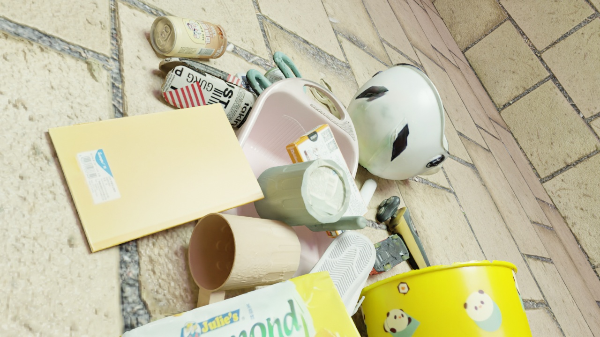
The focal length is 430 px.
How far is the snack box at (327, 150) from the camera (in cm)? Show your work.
Edges: (317, 126), (348, 229)
Actual span ≈ 15.8 cm
Span in the image = √((348 - 317)² + (229 - 126)²) = 108 px
Depth = focal length × actual span / span in the image = 430 × 15.8 / 108 = 62.9 cm
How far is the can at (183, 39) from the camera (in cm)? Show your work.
Edges: (149, 34), (227, 41)
Actual span ≈ 12.3 cm
Span in the image = √((227 - 149)² + (41 - 34)²) = 78 px
Depth = focal length × actual span / span in the image = 430 × 12.3 / 78 = 67.8 cm
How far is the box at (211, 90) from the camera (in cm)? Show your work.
Edges: (159, 68), (255, 100)
Actual span ≈ 15.5 cm
Span in the image = √((255 - 159)² + (100 - 68)²) = 101 px
Depth = focal length × actual span / span in the image = 430 × 15.5 / 101 = 66.0 cm
